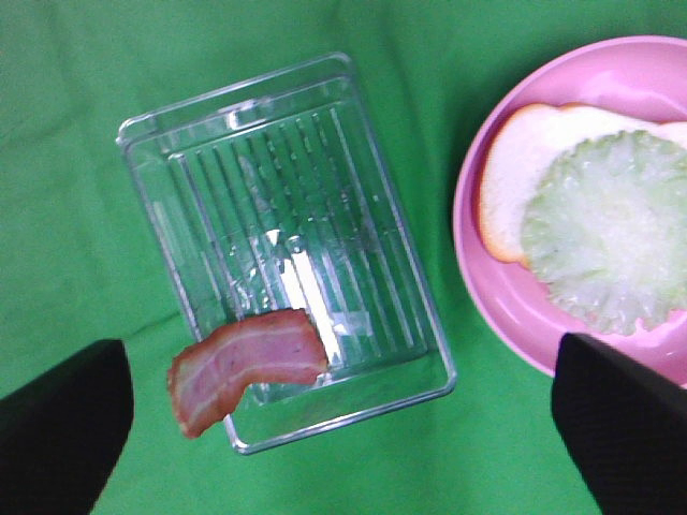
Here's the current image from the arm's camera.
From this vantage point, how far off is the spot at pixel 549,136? Estimated at 304 mm.
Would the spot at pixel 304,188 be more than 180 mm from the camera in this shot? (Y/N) Y
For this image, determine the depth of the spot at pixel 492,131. Close to 306 mm.
